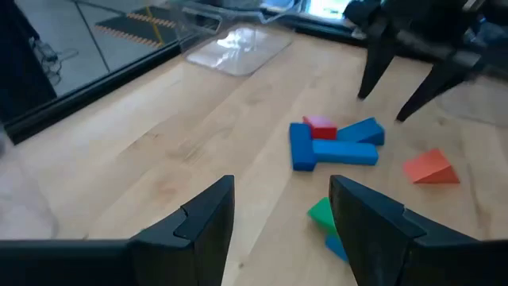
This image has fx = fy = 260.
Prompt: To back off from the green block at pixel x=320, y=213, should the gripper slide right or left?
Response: Left

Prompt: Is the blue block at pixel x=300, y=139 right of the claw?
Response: Yes

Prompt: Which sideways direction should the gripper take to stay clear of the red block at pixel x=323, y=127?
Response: Left

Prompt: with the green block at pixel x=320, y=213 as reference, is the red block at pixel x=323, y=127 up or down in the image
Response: Up

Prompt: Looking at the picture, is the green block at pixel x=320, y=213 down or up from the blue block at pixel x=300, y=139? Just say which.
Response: Down

